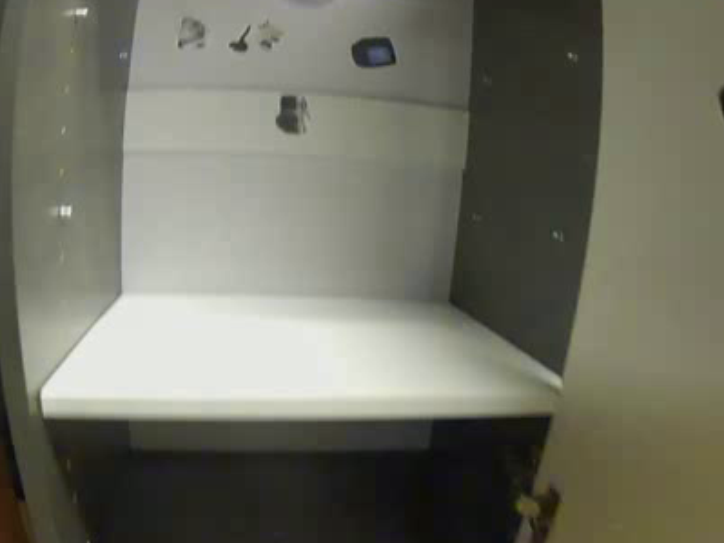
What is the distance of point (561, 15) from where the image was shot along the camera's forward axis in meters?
0.420

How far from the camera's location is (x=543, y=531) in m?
0.364

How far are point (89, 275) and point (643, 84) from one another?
0.430m

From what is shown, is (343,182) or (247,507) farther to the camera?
(343,182)

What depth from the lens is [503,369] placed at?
1.361ft

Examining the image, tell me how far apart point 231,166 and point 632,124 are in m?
0.388

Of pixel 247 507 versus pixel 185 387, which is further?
pixel 247 507

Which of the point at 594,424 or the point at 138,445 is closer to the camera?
the point at 594,424

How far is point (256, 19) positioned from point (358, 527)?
58.2 cm

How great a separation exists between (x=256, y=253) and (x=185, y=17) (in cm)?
30.2

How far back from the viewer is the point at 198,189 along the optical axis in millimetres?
572

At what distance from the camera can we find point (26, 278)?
0.295 meters

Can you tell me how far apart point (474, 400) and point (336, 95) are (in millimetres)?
395

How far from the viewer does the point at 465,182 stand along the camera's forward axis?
2.057 ft

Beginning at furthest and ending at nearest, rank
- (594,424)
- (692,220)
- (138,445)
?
1. (138,445)
2. (594,424)
3. (692,220)

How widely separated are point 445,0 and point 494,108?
6.83 inches

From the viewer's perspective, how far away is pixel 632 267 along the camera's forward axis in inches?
12.72

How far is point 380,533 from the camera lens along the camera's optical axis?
0.464 m

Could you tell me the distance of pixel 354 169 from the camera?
23.86 inches

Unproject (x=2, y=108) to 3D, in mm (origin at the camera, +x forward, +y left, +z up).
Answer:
(264, 189, 112)

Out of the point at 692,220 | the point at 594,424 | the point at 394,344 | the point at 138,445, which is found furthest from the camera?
the point at 138,445

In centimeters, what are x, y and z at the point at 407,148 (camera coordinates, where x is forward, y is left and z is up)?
(61.5, -5.0, 15.2)

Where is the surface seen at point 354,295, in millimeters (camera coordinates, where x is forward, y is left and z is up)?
(628, 8, -29)
